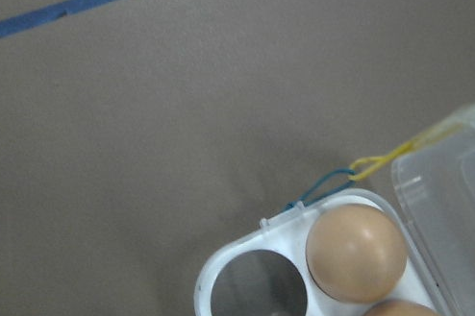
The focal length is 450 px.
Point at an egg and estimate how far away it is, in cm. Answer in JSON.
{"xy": [356, 247], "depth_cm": 18.6}
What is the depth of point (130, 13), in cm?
26.1
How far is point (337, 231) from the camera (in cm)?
19.1
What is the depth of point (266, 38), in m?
0.274
